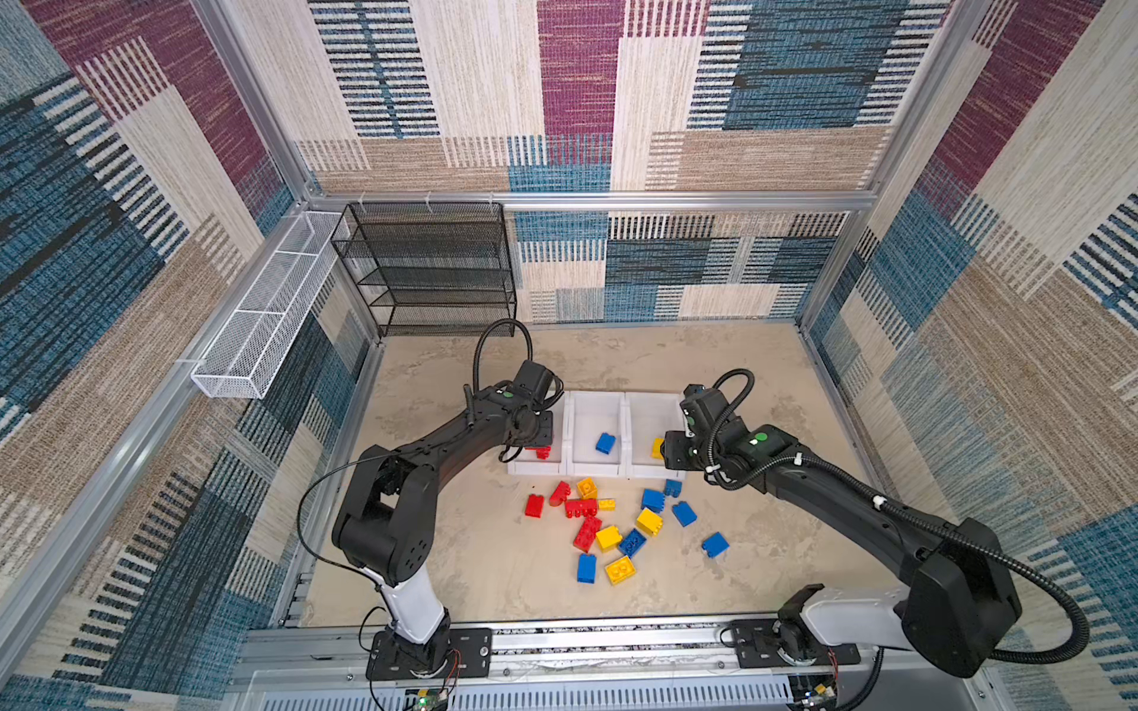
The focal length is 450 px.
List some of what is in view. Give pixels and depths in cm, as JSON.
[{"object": "yellow lego brick studs", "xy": [588, 490], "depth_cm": 89.4}, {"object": "blue lego in bin", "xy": [606, 442], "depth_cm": 99.7}, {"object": "long red flat lego", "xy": [589, 506], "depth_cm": 88.0}, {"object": "blue lego brick", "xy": [672, 488], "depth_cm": 90.7}, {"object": "red curved lego brick", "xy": [560, 494], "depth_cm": 90.2}, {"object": "blue lego brick", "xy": [633, 540], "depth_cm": 85.3}]
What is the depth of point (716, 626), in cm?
78.5
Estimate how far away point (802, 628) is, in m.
0.66
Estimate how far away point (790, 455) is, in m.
0.56
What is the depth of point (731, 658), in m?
0.75
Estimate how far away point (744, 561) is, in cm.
84.4
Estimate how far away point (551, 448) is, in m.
0.99
